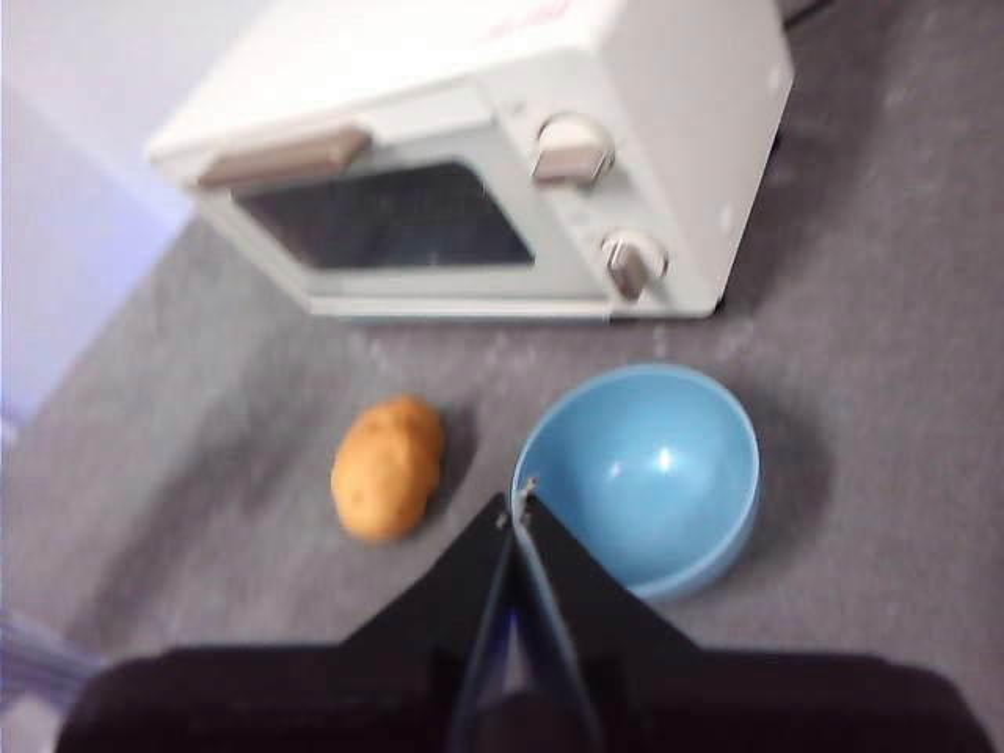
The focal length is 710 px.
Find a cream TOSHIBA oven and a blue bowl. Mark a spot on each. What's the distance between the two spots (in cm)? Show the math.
Cream TOSHIBA oven: at (410, 157), depth ≈ 38.1 cm
Blue bowl: at (643, 458), depth ≈ 38.8 cm
Difference across the image ≈ 20.7 cm
Depth difference = 38.8 - 38.1 = 0.7 cm
Total distance = √(difference across the image² + depth difference²) = √(20.7² + 0.7²) = 20.7 cm
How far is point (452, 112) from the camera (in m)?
0.339
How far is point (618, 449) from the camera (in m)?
0.391
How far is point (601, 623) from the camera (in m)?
0.085
